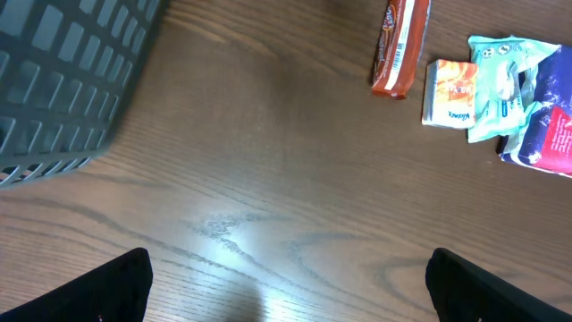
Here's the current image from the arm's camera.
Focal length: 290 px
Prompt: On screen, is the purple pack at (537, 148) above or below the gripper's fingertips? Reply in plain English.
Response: The purple pack at (537, 148) appears above the gripper's fingertips in the picture.

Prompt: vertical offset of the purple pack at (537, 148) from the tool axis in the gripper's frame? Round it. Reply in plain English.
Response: You'd move 5 cm down.

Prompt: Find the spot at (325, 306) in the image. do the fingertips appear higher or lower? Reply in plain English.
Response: In the image, the fingertips appear higher than the spot at (325, 306).

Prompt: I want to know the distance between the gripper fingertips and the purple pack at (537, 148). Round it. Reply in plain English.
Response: 34 cm from the fingertips.

